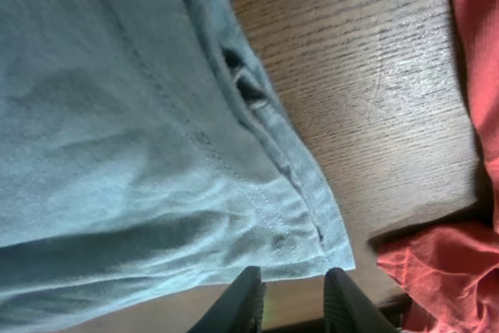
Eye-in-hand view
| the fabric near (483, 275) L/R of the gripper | right |
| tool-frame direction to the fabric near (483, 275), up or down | down |
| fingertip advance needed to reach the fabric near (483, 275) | 0.07 meters |
